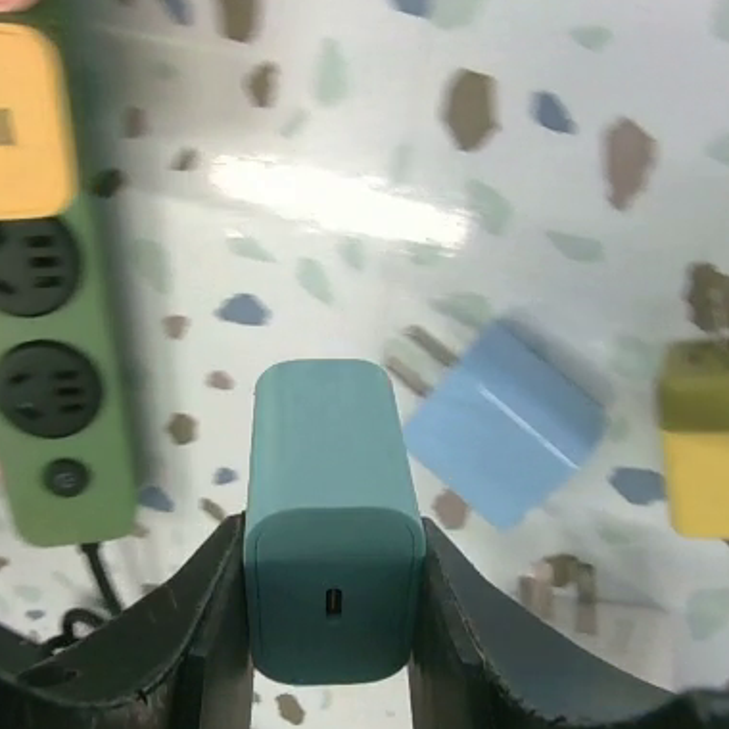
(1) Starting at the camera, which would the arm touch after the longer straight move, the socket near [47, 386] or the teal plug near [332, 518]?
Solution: The socket.
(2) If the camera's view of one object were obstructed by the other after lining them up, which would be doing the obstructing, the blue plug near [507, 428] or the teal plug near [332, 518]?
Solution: The teal plug.
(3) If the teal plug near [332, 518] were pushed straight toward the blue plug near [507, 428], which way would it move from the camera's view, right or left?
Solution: Right.
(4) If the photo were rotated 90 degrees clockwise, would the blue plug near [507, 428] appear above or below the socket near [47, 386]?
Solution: Below.
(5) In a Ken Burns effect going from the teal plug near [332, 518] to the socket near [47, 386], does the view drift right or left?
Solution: Left.
